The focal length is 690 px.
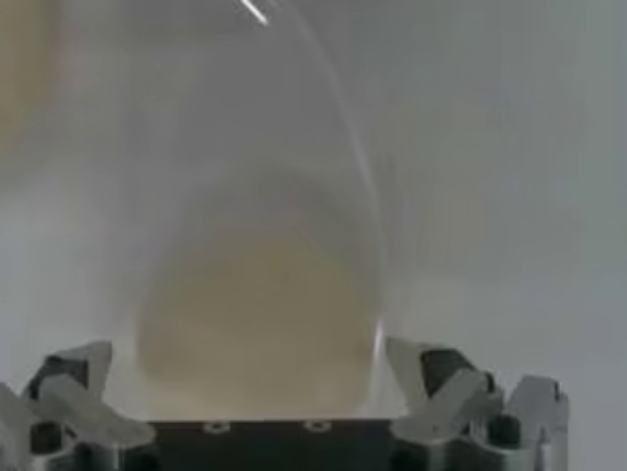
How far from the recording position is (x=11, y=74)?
0.191m

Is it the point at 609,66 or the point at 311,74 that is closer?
the point at 311,74

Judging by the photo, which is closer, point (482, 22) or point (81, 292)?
point (81, 292)

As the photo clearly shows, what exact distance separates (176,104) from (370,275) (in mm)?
89

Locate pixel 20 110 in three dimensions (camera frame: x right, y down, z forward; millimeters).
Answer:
(-87, -37, 193)

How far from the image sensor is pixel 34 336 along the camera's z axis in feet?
0.677

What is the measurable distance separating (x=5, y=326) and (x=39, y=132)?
6.0cm

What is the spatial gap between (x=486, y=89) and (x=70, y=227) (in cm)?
15.6

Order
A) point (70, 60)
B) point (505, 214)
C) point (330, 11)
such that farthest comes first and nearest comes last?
point (505, 214)
point (330, 11)
point (70, 60)

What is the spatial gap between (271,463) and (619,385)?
20.1cm

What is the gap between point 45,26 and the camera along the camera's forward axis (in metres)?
0.193

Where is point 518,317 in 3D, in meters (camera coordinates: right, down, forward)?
(0.076, 0.031, 0.278)

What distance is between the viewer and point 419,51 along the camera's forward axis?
246 mm

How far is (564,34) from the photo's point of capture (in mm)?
269

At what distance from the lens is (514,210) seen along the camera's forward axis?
271mm

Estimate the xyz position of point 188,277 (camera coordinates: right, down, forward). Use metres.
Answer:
(-0.041, 0.013, 0.221)

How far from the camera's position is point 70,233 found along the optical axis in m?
0.205

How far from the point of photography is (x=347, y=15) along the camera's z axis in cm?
23.3

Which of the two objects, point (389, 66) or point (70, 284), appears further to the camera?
point (389, 66)

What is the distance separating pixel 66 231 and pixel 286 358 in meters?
0.086

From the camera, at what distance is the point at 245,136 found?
221 mm

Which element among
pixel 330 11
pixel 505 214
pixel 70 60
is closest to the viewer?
pixel 70 60

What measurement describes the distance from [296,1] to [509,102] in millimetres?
91
